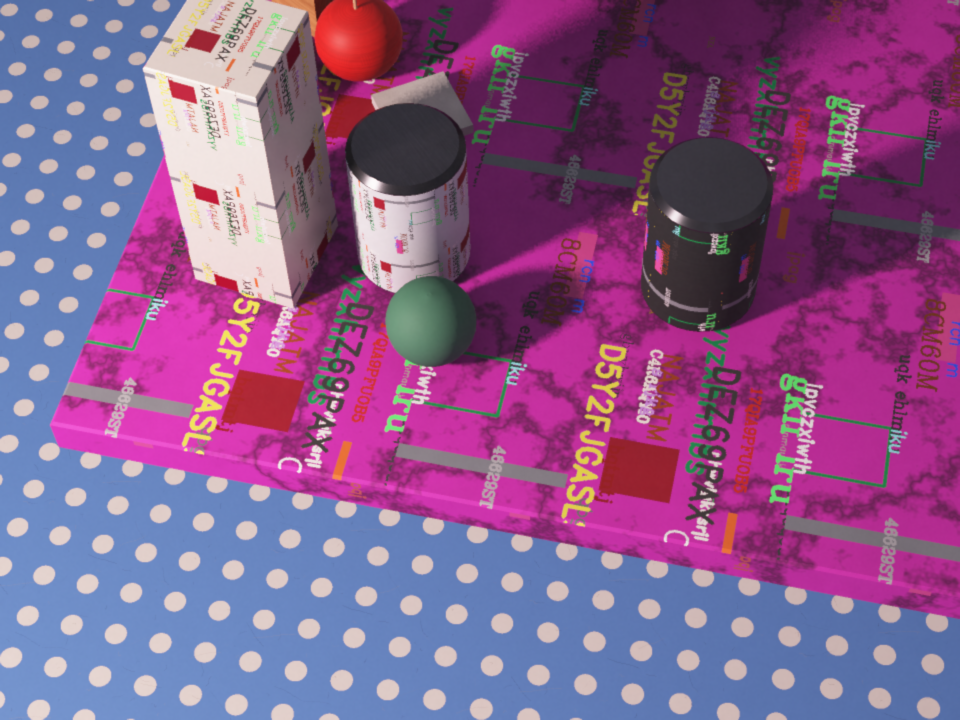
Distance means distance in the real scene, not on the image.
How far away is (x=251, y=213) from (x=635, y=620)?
1.008 meters

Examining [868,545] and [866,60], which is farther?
[866,60]

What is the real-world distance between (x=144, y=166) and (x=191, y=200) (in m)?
1.285

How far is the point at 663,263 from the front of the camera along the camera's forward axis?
3.679 ft

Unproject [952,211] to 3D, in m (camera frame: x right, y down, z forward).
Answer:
(0.314, -0.099, 1.216)

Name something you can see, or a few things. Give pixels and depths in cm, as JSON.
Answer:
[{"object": "ball", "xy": [430, 321], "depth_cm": 111.2}]

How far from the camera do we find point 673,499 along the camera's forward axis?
109.8cm

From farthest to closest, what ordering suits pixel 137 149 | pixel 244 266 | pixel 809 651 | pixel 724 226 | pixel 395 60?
pixel 137 149 > pixel 809 651 > pixel 395 60 > pixel 244 266 > pixel 724 226

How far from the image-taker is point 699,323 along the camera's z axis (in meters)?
1.153

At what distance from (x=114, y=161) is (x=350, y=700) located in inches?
32.56

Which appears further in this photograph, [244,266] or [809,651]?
[809,651]

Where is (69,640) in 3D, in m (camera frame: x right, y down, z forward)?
(-0.448, 0.306, 1.996)

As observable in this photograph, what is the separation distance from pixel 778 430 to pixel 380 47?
1.257 ft

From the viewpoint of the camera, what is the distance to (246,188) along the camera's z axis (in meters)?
1.091

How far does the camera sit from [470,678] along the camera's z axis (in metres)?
1.961

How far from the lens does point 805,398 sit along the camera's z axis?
1136mm

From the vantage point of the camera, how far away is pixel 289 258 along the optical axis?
45.13 inches

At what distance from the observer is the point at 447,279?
3.728 ft
